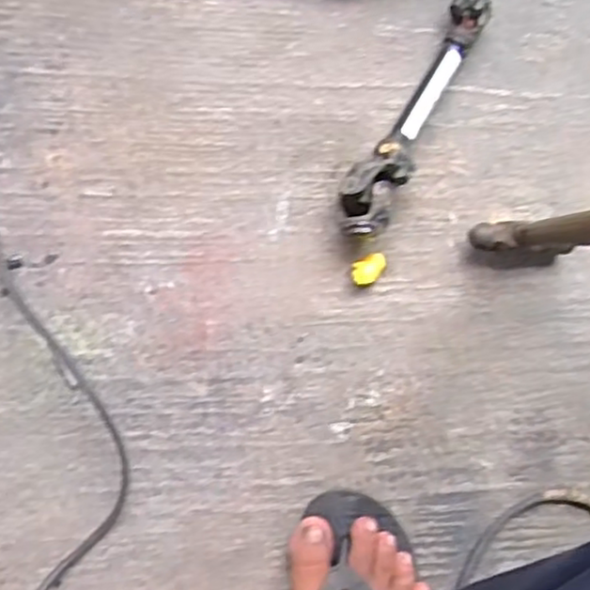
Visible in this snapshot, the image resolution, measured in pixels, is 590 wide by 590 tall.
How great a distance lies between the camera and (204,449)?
0.537 meters

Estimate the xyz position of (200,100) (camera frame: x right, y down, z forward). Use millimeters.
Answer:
(-73, -151, 543)

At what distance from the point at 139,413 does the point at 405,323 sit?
0.218 m

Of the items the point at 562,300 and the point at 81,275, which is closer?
the point at 81,275

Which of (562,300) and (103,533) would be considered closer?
(103,533)

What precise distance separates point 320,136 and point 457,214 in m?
0.129

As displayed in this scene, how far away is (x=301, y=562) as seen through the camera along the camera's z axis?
535 millimetres

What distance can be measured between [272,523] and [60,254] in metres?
0.258

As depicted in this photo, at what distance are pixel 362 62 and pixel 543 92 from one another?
0.521ft

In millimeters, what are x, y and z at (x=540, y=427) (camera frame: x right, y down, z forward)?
(203, 110, 579)

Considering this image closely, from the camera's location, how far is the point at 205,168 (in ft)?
1.783

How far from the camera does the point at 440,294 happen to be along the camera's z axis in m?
0.567

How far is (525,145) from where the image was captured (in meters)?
0.582

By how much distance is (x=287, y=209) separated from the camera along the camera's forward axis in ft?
1.813

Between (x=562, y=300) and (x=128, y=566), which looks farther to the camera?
(x=562, y=300)

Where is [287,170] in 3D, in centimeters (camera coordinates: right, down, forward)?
(-0.5, -9.8, 55.1)

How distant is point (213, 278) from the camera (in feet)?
1.780

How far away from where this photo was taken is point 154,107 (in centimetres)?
53.8

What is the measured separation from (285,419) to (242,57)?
0.284m

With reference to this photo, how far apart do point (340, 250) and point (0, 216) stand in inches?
10.08

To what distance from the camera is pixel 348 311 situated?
1.833 feet
